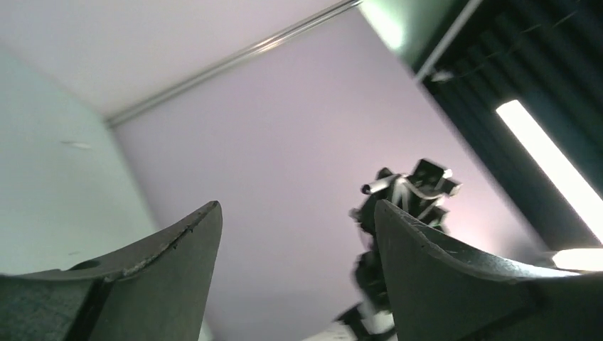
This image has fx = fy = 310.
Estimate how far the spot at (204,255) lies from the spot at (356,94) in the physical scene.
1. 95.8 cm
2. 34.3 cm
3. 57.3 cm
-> 1.
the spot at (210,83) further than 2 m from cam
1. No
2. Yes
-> 1.
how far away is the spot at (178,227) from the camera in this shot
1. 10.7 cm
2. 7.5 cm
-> 1.
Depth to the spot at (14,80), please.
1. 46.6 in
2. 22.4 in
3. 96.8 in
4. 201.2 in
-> 2.
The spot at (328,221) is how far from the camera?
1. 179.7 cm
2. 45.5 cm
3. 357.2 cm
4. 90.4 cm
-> 4.
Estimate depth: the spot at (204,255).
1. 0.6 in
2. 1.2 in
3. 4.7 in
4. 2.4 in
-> 3.
